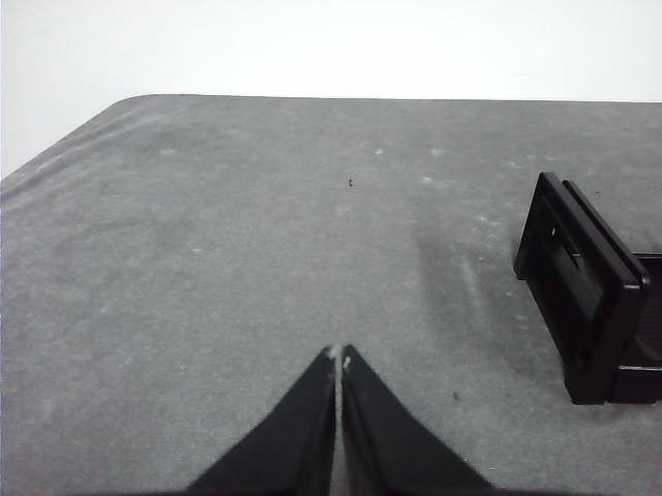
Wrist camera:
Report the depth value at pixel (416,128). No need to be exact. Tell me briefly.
The depth is 60 cm.
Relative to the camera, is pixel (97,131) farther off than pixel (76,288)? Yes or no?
yes
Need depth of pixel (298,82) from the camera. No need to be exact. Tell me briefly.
Looks like 68 cm.
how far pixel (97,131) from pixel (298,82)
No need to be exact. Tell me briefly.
~28 cm
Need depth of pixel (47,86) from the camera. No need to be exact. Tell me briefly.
It's 70 cm away.
